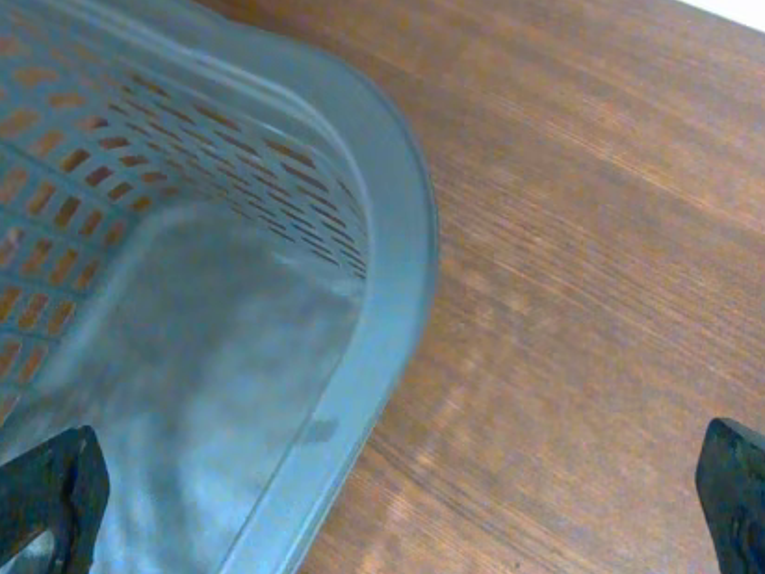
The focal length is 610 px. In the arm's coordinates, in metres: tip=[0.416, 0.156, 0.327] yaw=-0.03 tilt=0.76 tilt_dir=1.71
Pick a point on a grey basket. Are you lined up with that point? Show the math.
Grey basket: pixel (43, 103)
Spot straight below the gripper: (481, 429)
Offset right in the picture ~ -0.240 m
Offset up in the picture ~ 0.180 m
Picture right, in the arm's axes = (cos(yaw), sin(yaw)) = (cos(-0.03), sin(-0.03)) = (1.000, -0.030)
Picture up, in the arm's axes = (-sin(yaw), cos(yaw)) = (0.030, 1.000)
Move = offset right * picture right + offset up * picture up = -0.240 * (1.000, -0.030) + 0.180 * (0.030, 1.000) = (-0.235, 0.187) m
Goal = tip + move = (0.416, 0.156) + (-0.235, 0.187) = (0.181, 0.343) m
Length of the move = sqrt((-0.235)**2 + 0.187**2) = 0.300 m
Lined up (within 0.02 m)? 0.300 >= 0.02, so no
